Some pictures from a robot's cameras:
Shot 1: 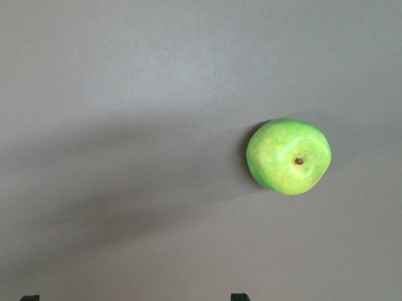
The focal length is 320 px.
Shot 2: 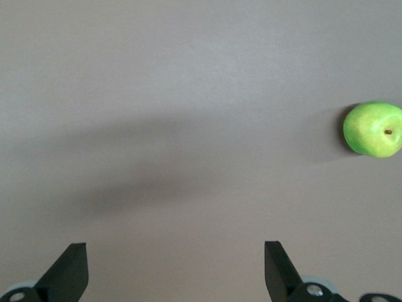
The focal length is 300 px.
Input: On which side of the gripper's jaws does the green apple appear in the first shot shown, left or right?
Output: right
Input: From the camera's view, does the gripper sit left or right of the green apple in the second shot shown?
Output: left
